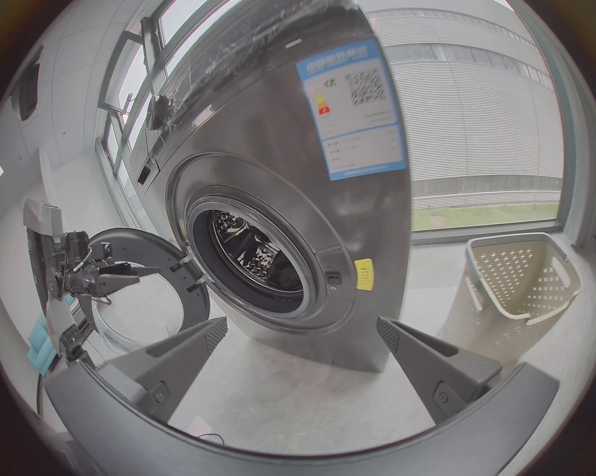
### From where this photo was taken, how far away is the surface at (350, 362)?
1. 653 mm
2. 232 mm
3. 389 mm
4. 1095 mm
3. 389 mm

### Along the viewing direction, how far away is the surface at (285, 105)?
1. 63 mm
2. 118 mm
2. 118 mm

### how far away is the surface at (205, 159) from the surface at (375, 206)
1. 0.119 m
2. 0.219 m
2. 0.219 m

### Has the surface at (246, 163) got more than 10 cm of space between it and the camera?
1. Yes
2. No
1. Yes

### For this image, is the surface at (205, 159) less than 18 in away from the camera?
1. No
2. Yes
2. Yes

